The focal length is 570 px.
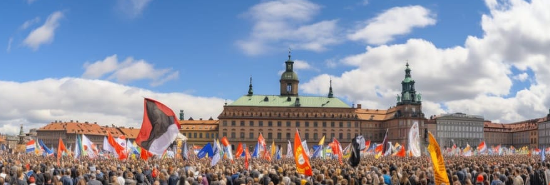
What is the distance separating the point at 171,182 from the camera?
1961 cm

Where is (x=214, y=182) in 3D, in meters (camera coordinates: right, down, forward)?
(-1.80, 2.68, 17.10)

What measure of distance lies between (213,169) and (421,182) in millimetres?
10307

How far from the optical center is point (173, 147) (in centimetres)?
7044

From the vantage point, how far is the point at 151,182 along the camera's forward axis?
22.1 meters

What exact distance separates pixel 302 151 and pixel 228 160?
26130 millimetres

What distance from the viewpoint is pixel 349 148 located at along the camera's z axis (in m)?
62.6

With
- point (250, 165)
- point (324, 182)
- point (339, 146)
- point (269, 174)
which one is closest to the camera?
point (324, 182)

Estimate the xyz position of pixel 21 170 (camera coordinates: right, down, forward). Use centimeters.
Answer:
(-709, 219, 1613)

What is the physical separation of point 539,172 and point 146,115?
49.1 feet

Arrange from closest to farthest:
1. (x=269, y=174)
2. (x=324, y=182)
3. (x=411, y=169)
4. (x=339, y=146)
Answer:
1. (x=324, y=182)
2. (x=269, y=174)
3. (x=411, y=169)
4. (x=339, y=146)

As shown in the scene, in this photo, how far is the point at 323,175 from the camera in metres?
18.2

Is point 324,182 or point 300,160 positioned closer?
point 324,182

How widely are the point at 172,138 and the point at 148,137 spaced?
74 centimetres

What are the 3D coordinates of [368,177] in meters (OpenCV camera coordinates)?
(2.88, 2.64, 17.76)

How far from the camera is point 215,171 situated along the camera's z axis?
2156 centimetres

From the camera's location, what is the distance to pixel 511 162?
122 feet

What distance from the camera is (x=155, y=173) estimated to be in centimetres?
2210

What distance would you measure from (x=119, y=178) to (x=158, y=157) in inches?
956

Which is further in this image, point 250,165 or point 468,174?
point 250,165

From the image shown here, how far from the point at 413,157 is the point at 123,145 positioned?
2571 cm

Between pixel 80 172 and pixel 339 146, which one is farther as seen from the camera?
pixel 339 146

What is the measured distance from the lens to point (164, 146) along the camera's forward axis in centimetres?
1789
